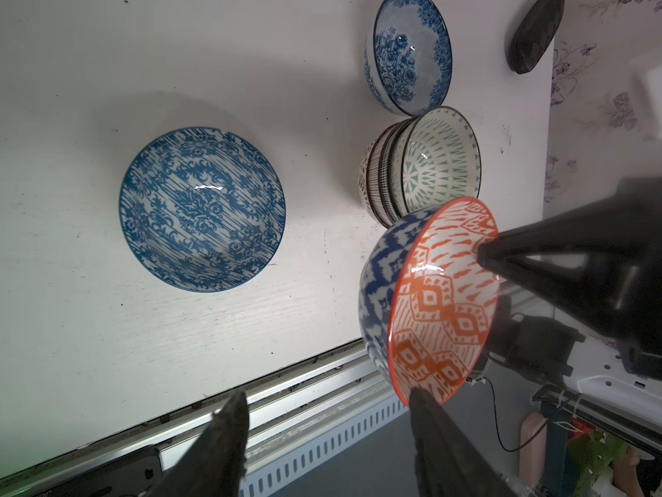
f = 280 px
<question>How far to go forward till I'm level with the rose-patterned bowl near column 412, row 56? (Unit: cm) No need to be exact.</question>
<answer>34 centimetres</answer>
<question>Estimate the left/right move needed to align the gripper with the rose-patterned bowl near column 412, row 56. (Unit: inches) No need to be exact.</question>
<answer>Right by 4 inches</answer>
